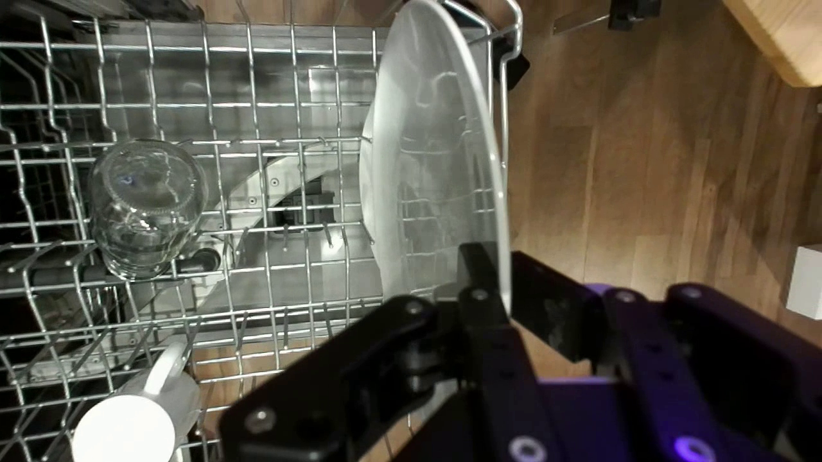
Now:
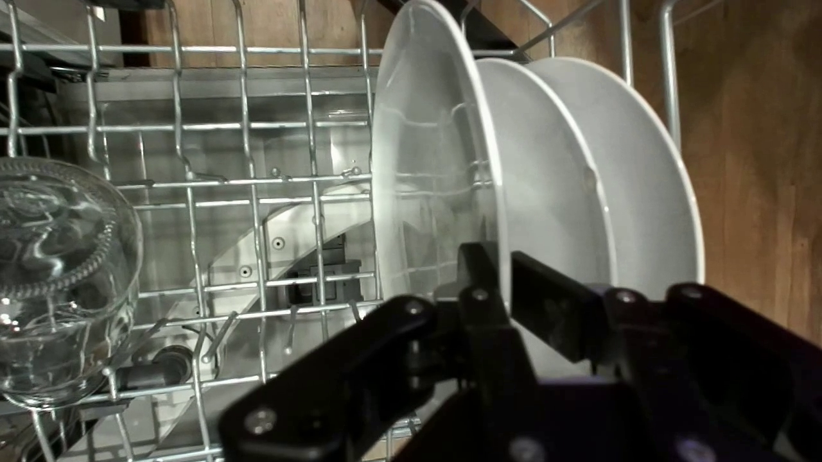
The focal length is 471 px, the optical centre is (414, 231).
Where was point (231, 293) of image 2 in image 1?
[243, 215]
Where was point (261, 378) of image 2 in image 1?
[266, 269]
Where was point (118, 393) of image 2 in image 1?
[177, 274]
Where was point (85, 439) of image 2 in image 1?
[149, 305]
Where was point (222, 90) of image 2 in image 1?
[218, 44]
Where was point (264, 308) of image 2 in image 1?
[266, 225]
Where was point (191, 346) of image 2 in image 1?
[218, 249]
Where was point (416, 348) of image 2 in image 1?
on the gripper
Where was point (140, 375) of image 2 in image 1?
[188, 264]
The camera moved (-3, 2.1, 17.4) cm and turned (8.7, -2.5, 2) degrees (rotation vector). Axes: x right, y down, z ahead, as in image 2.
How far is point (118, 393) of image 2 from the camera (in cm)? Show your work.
Same point in image 1: (177, 274)
Lens distortion: small
Without the rotation = (177, 274) rotated by (-8.7, 2.5, -2) degrees = (199, 354)
Disparity in x = 199 - 118 = 81 px
Pixels from centre = 199 - 414 = -215 px
Depth = (focal length × move right - pixels from centre × move ahead) / disparity = (471 × (-3) - (-215) × 17.4) / 81 = (-1413 - (-3741)) / 81 = 2328 / 81 = 28.7 cm
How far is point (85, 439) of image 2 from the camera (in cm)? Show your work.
Same point in image 1: (149, 305)
Lens distortion: small
Without the rotation = (149, 305) rotated by (-8.7, 2.5, -2) degrees = (170, 387)
Disparity in x = 170 - 85 = 85 px
Pixels from centre = 170 - 414 = -244 px
Depth = (focal length × move right - pixels from centre × move ahead) / disparity = (471 × (-3) - (-244) × 17.4) / 85 = (-1413 - (-4245.6)) / 85 = 2832.6 / 85 = 33.3 cm
